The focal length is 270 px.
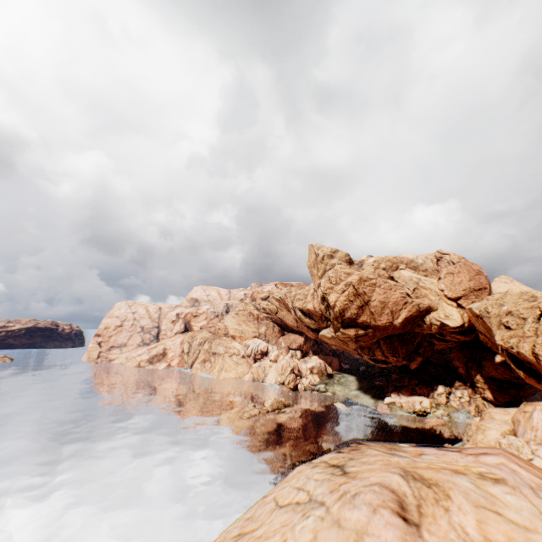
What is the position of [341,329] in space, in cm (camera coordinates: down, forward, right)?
(1429, 6581, 1717)

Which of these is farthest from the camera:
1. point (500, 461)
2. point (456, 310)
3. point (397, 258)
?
point (397, 258)

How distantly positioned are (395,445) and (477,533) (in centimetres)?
445

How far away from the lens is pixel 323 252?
75.6 m

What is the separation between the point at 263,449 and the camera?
4284cm

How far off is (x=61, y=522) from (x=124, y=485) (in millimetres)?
6850

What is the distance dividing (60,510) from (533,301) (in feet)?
240

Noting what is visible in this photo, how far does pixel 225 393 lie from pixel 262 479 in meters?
43.4

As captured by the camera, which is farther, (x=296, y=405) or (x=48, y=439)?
(x=296, y=405)

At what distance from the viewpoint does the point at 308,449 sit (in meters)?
43.8

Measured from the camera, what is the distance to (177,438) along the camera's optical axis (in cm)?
4494

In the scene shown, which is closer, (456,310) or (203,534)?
(203,534)

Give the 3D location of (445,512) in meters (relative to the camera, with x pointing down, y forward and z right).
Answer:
(4.52, 5.06, 3.27)

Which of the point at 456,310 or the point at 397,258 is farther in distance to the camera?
the point at 397,258

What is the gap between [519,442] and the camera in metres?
33.1

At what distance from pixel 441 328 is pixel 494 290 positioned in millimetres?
25844

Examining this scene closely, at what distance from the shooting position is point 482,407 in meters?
65.5

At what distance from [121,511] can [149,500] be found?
274cm

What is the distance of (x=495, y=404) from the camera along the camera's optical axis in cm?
6694

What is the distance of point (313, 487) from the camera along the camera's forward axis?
636 centimetres

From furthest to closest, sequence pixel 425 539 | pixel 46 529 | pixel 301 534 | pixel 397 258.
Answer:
pixel 397 258
pixel 46 529
pixel 301 534
pixel 425 539

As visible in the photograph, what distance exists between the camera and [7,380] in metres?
75.5

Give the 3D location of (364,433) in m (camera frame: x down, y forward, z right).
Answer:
(31.16, 52.06, 17.98)
